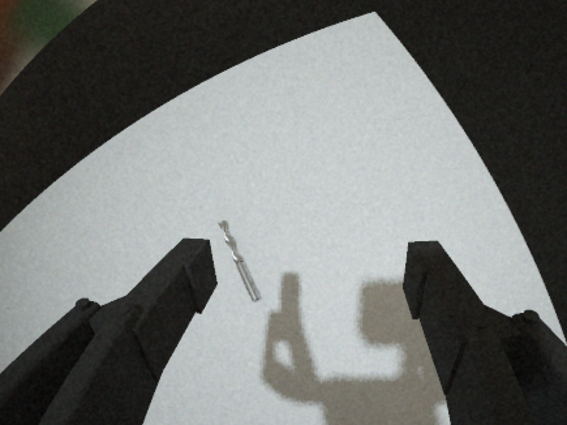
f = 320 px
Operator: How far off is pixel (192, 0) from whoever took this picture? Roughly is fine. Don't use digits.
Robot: seventy-nine inches
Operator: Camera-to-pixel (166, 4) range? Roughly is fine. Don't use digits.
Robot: eighty-five inches
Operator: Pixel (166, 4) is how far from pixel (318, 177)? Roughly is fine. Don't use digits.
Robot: one hundred eight inches
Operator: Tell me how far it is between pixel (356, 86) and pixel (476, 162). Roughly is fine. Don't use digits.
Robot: five inches
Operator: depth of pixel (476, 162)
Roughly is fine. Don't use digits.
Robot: nine inches
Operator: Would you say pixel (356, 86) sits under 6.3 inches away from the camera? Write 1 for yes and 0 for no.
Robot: 0
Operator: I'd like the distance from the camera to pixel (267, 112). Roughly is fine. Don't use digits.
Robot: twelve inches
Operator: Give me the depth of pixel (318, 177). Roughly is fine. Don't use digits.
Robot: eleven inches
